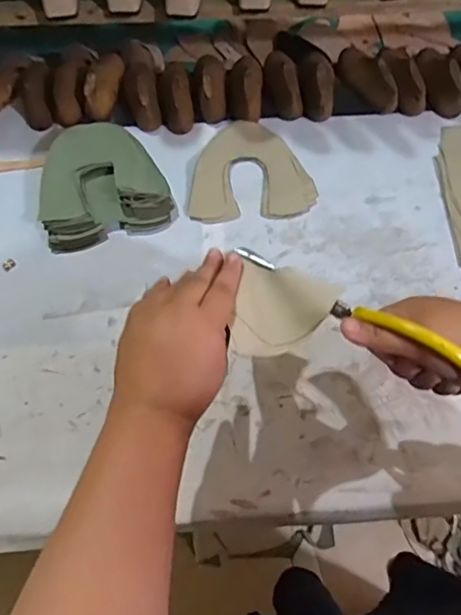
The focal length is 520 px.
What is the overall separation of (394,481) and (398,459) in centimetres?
2.4

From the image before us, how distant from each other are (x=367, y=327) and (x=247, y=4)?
57.5 centimetres

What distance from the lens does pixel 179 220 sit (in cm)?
72.5

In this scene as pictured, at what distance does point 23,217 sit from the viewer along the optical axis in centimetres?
73.8

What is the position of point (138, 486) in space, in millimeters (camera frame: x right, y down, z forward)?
(-59, 115, 337)

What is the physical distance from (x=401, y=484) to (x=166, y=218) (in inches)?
17.34

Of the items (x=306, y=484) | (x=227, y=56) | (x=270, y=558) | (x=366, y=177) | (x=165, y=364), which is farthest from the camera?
(x=270, y=558)

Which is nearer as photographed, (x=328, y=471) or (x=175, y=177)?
(x=328, y=471)

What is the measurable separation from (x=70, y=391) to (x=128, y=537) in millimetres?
331

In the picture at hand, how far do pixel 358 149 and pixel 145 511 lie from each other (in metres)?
0.616

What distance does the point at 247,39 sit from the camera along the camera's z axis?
108.6 centimetres

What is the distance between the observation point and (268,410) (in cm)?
60.0

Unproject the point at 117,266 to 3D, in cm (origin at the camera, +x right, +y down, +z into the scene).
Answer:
(-15.1, -5.4, 69.5)

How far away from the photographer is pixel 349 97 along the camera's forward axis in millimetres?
804

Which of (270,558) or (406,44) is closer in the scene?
(406,44)

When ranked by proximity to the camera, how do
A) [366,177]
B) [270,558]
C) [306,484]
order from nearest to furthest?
[306,484] → [366,177] → [270,558]

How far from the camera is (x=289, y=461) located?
0.574m

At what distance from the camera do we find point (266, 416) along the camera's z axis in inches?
23.54

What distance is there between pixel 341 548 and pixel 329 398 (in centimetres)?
77.6

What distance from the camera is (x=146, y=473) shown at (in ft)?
1.128

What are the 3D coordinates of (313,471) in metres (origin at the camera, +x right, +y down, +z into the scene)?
(0.089, 0.177, 0.566)

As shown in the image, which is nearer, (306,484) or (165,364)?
(165,364)

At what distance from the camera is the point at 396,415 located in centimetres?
59.4
